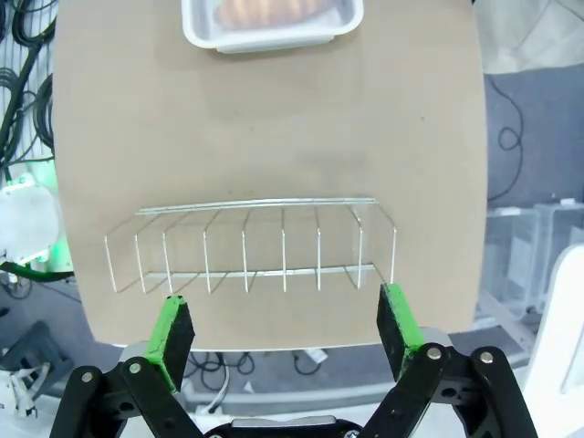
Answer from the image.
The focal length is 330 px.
true distance the spot at pixel (x=500, y=307) to the spot at pixel (x=309, y=254) (centimeters)	68.5
depth of the spot at pixel (x=108, y=323) (centimeters)	44.4
the spot at pixel (x=275, y=115) range from camera (centimeters)	37.7
the spot at pixel (x=309, y=254)-to-spot at pixel (x=500, y=307) depth gap (centimeters)	35.7
depth of the spot at pixel (x=526, y=252) (centimeters)	124.7
farther of the spot at pixel (x=250, y=94) and the spot at pixel (x=418, y=334)	spot at pixel (x=250, y=94)
